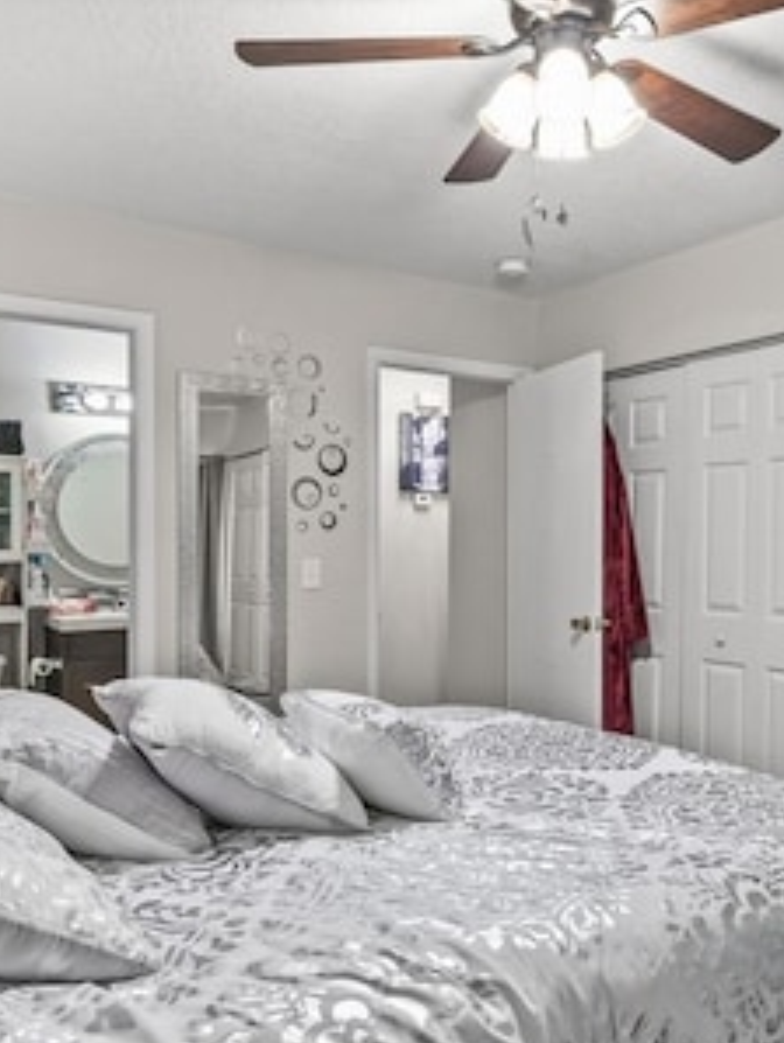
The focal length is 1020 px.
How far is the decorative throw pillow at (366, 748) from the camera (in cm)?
182.1
